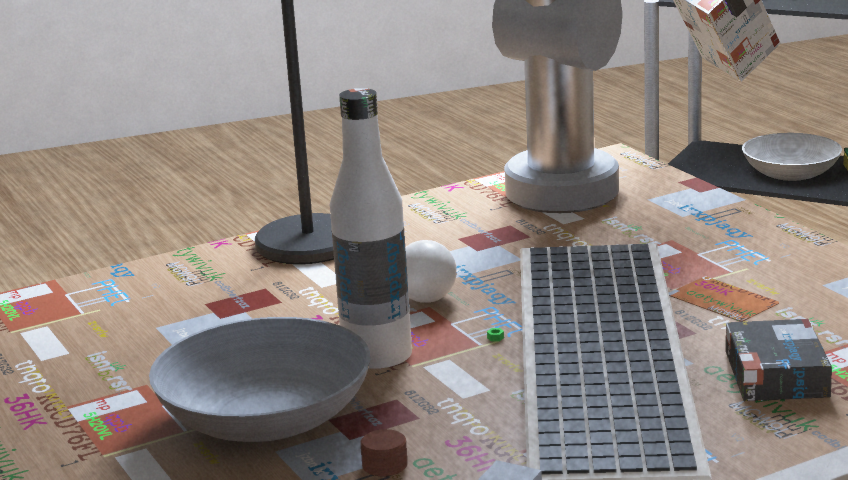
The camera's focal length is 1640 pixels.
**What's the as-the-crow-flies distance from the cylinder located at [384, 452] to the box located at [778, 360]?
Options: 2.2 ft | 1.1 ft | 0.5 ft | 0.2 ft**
1.1 ft

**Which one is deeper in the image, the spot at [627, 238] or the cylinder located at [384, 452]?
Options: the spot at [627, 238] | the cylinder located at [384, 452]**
the spot at [627, 238]

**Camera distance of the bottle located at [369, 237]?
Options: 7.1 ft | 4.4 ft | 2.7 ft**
4.4 ft

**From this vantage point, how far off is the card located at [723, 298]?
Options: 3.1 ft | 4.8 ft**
4.8 ft

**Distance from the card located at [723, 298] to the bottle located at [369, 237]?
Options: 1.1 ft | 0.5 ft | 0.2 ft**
1.1 ft

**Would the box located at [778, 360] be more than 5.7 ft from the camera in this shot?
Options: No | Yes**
No

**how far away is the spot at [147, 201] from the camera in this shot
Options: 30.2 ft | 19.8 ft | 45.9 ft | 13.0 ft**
13.0 ft

